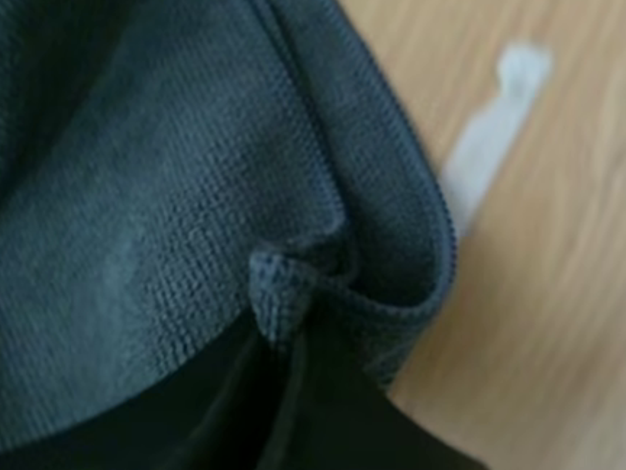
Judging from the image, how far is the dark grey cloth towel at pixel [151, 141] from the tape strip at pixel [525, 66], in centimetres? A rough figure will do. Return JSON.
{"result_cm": 10}
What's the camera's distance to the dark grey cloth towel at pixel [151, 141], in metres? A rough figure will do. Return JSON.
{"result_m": 0.15}
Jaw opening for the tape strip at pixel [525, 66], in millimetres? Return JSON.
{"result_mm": 12}
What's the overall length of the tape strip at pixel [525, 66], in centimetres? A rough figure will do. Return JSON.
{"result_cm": 5}
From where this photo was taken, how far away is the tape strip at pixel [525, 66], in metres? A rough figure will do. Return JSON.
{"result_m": 0.14}
